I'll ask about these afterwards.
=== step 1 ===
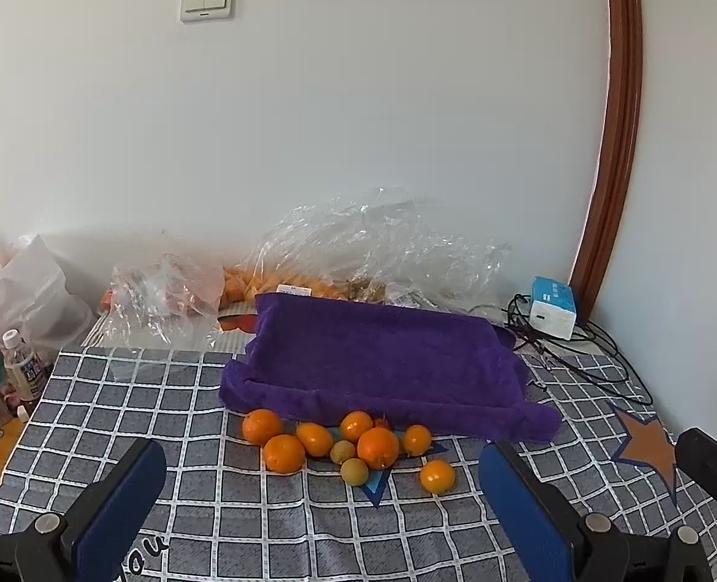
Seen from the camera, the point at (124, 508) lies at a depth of 0.07m.
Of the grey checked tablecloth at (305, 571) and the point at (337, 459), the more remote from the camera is the point at (337, 459).
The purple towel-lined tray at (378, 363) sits 0.49m from the camera.
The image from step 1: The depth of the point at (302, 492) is 0.30m.
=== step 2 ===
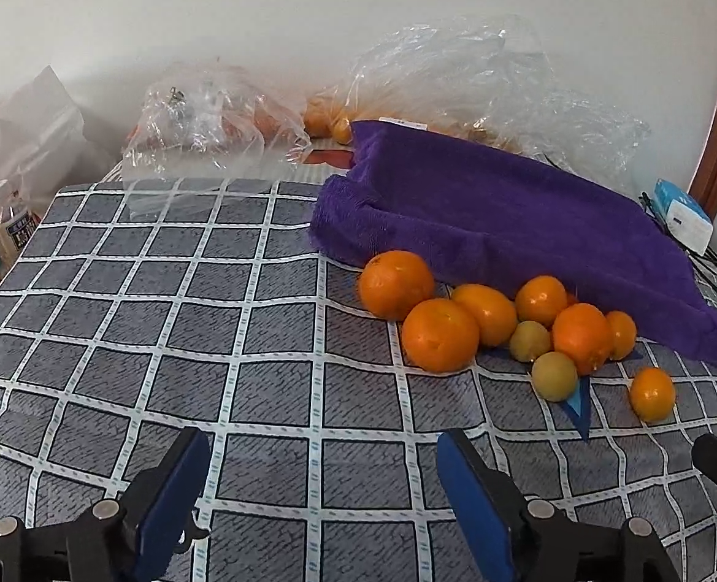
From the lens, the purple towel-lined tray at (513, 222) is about 0.32m away.
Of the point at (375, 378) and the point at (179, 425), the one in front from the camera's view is the point at (179, 425).
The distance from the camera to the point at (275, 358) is 0.18m.
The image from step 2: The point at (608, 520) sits 0.13m from the camera.
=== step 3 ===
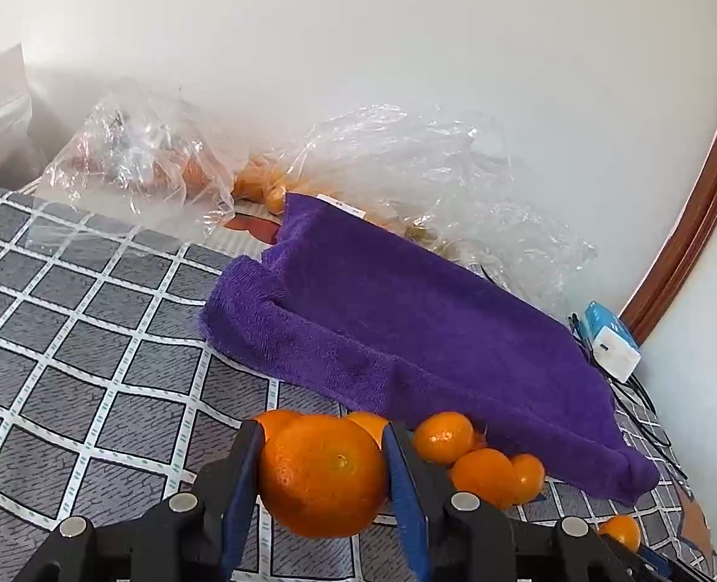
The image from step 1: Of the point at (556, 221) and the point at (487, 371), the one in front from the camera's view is the point at (487, 371).
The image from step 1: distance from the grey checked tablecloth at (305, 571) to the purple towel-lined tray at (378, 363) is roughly 0.30m
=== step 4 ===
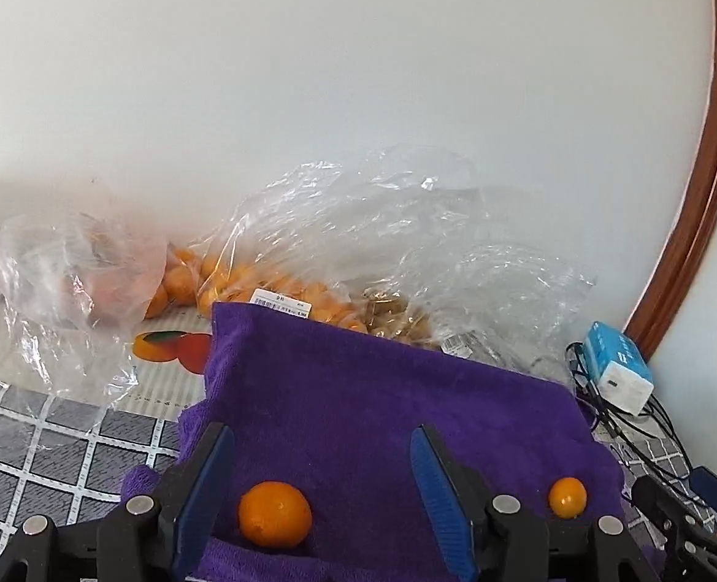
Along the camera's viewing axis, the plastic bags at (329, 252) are 0.38m out.
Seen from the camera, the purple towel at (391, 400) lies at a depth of 0.31m.
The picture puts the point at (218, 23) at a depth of 0.30m.
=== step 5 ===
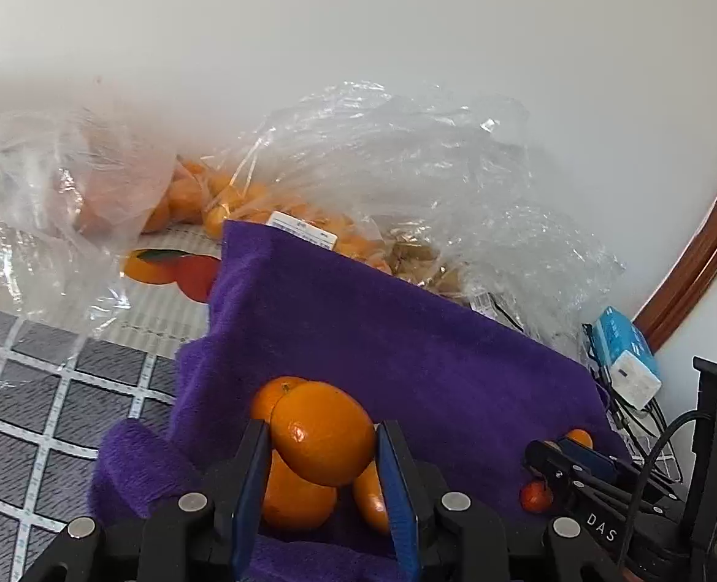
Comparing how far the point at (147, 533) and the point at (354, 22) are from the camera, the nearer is the point at (147, 533).
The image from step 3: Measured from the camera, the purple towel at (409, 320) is 0.32m away.
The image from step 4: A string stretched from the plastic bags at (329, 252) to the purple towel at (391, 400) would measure 0.16m.
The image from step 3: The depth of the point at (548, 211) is 0.53m.
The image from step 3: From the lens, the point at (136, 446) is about 0.13m away.
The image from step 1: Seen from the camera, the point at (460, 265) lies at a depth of 0.64m.
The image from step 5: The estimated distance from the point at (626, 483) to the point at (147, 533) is 0.28m.
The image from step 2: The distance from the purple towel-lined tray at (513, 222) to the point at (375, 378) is 0.22m.
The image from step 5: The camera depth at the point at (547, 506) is 0.20m.
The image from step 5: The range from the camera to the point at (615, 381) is 0.41m.
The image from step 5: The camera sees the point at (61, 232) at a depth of 0.17m.
